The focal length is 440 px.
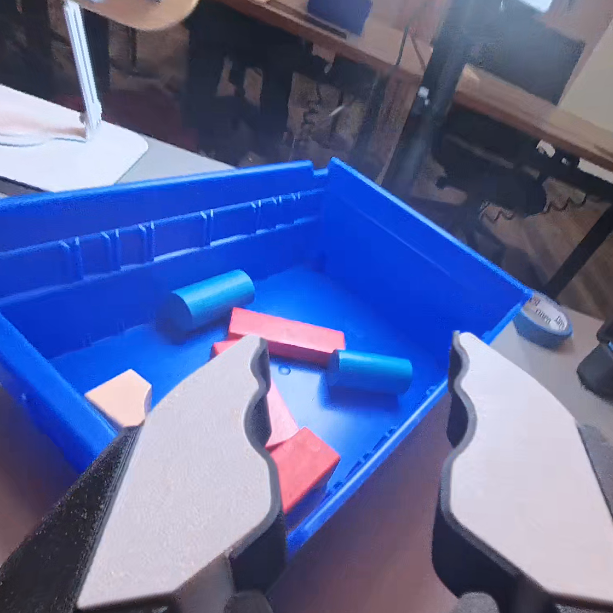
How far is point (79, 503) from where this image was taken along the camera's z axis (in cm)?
7.6

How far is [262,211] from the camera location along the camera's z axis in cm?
37.4

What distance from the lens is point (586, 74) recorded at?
4.031 meters

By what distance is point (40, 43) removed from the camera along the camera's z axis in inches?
76.16

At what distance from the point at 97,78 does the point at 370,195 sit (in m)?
1.898

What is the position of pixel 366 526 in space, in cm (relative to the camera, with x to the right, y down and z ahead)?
(3.9, 13.8, 25.4)

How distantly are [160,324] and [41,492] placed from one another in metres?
0.139

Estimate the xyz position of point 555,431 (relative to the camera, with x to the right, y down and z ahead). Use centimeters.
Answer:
(5.1, 2.6, 8.1)

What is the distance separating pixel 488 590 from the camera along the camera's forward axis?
5.9cm

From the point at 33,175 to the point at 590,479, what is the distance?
0.488m

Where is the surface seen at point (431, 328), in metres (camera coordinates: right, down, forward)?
(0.118, 0.024, 0.390)

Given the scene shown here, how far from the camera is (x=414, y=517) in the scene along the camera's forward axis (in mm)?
266

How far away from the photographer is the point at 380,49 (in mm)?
1594

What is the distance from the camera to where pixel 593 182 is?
1665mm

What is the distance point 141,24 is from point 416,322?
31.7cm

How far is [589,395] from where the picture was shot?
1.585 feet
